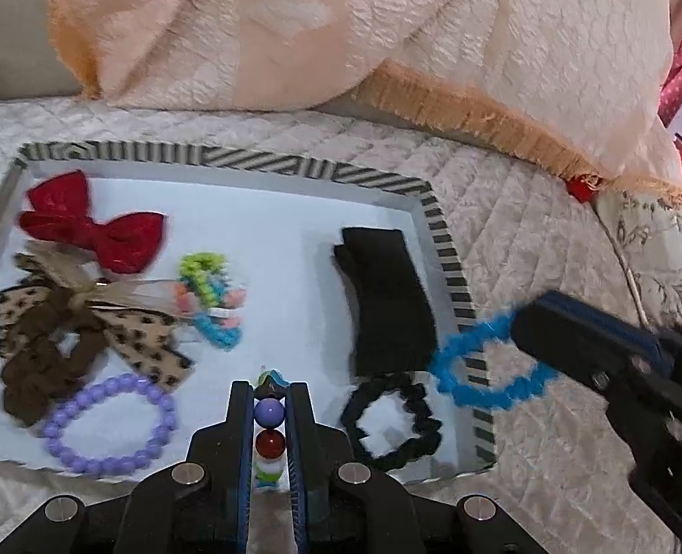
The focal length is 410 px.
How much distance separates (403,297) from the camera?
0.822 ft

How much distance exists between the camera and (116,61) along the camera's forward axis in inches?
11.87

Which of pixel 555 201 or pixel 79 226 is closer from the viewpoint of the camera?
pixel 79 226

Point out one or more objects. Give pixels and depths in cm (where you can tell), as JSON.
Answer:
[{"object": "striped-rimmed white tray", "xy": [444, 237], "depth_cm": 30.5}, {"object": "folded black band", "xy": [388, 303]}, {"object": "black scrunchie", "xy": [394, 429], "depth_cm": 24.1}, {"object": "brown scrunchie", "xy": [73, 330], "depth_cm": 19.2}, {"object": "lilac bead bracelet", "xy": [109, 426]}, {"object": "red fabric bow", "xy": [93, 224], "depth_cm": 22.9}]

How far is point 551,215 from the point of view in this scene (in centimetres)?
44.3

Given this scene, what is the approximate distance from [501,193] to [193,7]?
1.191 feet

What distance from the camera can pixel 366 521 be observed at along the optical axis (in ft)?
0.214

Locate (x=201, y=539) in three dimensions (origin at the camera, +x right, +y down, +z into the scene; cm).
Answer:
(-2.4, 4.8, 6.1)

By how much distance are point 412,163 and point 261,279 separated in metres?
0.216

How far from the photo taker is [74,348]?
185mm

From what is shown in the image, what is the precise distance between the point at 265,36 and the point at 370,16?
0.095 m

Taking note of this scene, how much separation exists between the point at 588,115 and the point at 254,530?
56.7cm

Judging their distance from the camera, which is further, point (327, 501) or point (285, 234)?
point (285, 234)

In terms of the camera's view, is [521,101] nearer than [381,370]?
No

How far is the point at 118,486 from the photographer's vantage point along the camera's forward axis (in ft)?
0.562

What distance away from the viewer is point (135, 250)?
0.237m

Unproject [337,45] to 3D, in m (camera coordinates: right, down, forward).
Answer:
(0.005, -0.206, 0.324)

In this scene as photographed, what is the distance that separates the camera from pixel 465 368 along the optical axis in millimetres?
260
